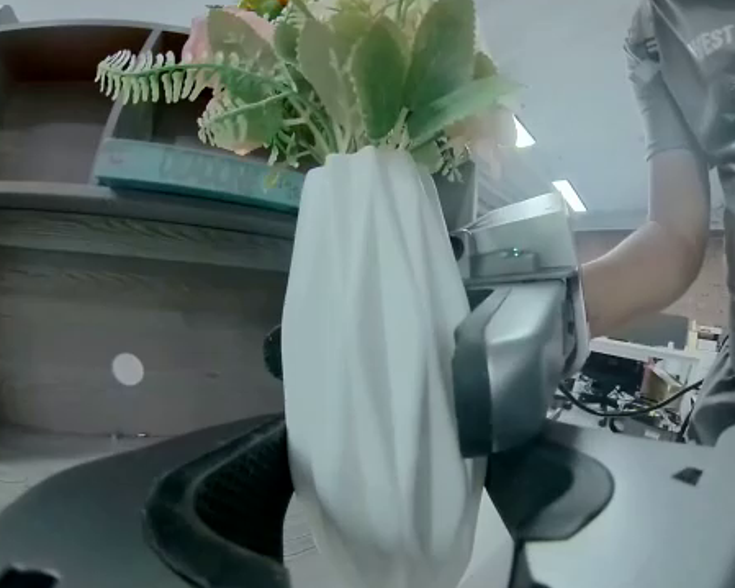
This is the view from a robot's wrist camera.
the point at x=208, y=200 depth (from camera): 20.2 cm
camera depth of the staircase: not found
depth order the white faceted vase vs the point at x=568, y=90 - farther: the point at x=568, y=90
